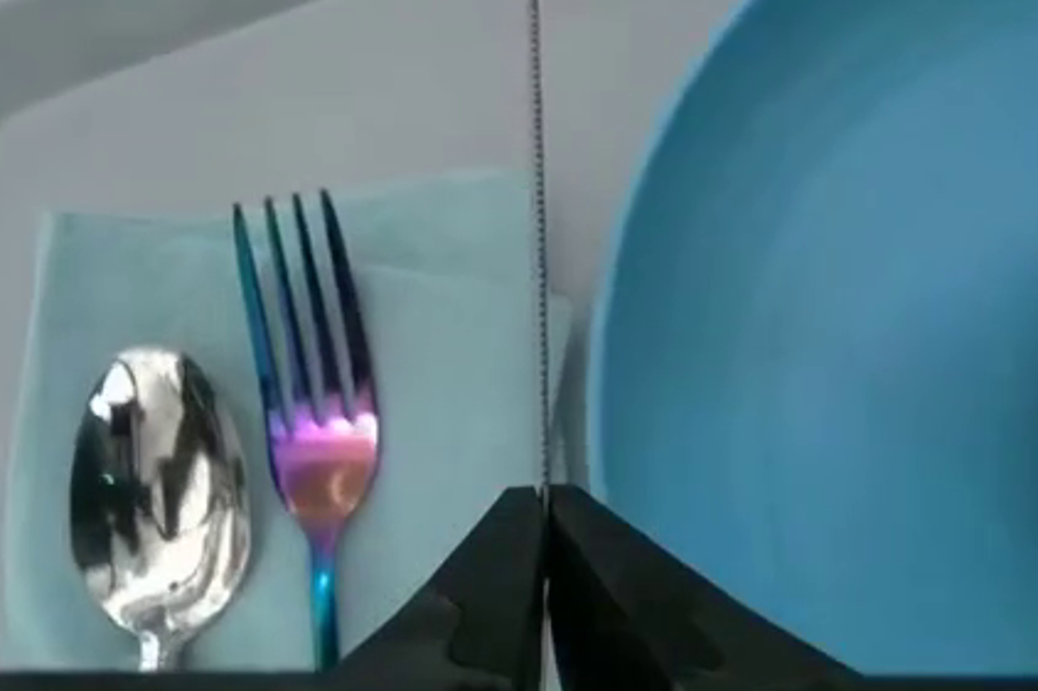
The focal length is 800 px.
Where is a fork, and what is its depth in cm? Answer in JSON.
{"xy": [320, 426], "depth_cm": 16.6}
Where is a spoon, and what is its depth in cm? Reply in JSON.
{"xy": [158, 488], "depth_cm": 16.0}
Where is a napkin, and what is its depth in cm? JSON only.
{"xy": [136, 286], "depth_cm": 18.3}
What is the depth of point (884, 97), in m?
0.166
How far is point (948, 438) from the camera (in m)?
0.149
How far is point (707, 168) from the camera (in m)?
0.153
